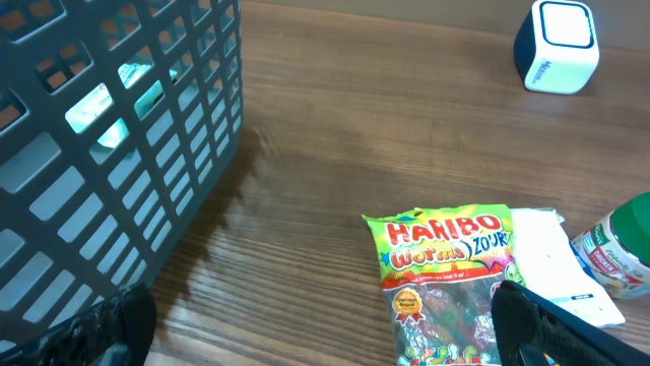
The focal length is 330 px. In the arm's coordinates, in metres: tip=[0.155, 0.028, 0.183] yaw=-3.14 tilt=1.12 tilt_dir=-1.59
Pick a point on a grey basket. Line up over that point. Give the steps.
Grey basket: at (100, 203)
Spot straight below the gripper: below the picture
Error right in the picture ≈ -0.126 m
Error up in the picture ≈ 0.074 m
Picture right, in the arm's axes = (cos(yaw), sin(yaw)) = (cos(-3.14), sin(-3.14)) = (-1.000, -0.002)
Picture up, in the arm's axes = (-sin(yaw), cos(yaw)) = (0.002, -1.000)
Move = error right × picture right + error up × picture up = -0.126 × (-1.000, -0.002) + 0.074 × (0.002, -1.000) = (0.126, -0.074) m
New position = tip + move = (0.155, 0.028) + (0.126, -0.074) = (0.281, -0.046) m
Distance to move = √(0.126² + (-0.074)²) = 0.146 m
Lined up to begin with (within 0.02 m)? 0.146 ≥ 0.02, so no
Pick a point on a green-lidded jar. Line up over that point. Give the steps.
Green-lidded jar: at (612, 245)
Spot straight below the gripper: below the picture
Error right in the picture ≈ 0.252 m
Error up in the picture ≈ 0.100 m
Picture right, in the arm's axes = (cos(yaw), sin(yaw)) = (cos(-3.14), sin(-3.14)) = (-1.000, -0.002)
Picture up, in the arm's axes = (-sin(yaw), cos(yaw)) = (0.002, -1.000)
Move = error right × picture right + error up × picture up = 0.252 × (-1.000, -0.002) + 0.100 × (0.002, -1.000) = (-0.252, -0.101) m
New position = tip + move = (0.155, 0.028) + (-0.252, -0.101) = (-0.097, -0.073) m
Distance to move = √((-0.252)² + (-0.101)²) = 0.271 m
Lined up to begin with (within 0.02 m)? 0.271 ≥ 0.02, so no
